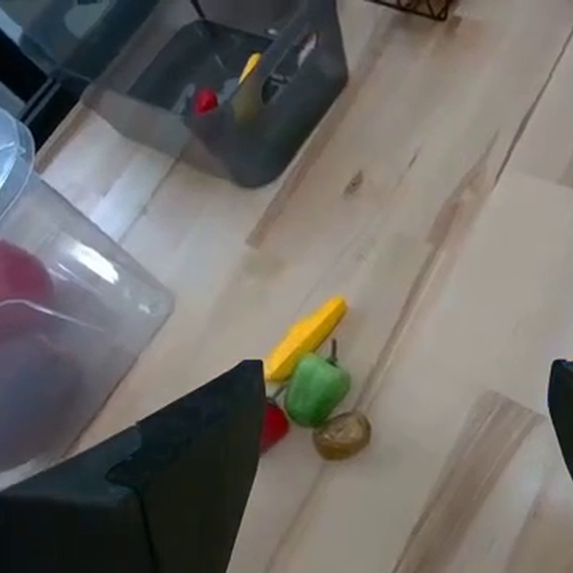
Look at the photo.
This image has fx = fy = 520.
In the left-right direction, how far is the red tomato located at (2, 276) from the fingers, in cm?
Left: 16.6 cm
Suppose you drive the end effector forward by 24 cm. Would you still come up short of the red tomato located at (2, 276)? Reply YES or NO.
NO
